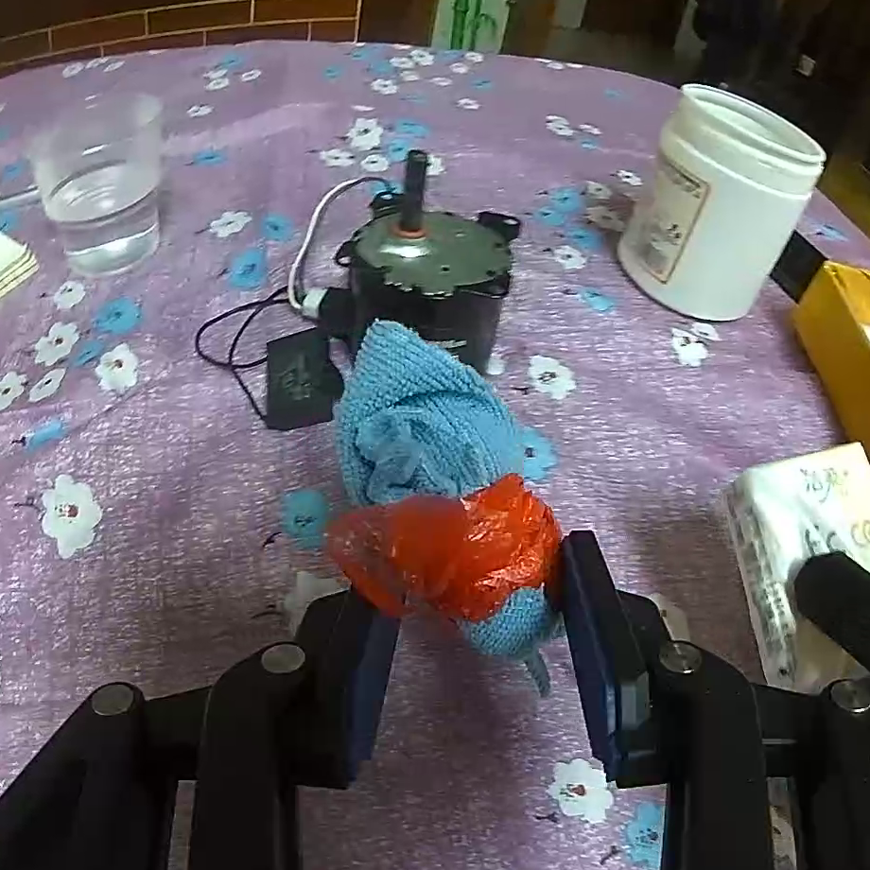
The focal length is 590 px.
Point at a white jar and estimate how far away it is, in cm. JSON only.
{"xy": [705, 235], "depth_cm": 25.9}
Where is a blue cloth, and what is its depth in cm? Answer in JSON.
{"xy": [422, 423], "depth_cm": 10.7}
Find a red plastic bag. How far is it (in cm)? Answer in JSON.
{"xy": [459, 555], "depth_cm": 9.8}
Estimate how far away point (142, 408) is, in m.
0.190
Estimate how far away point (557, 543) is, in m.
0.112
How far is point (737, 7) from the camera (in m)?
2.290
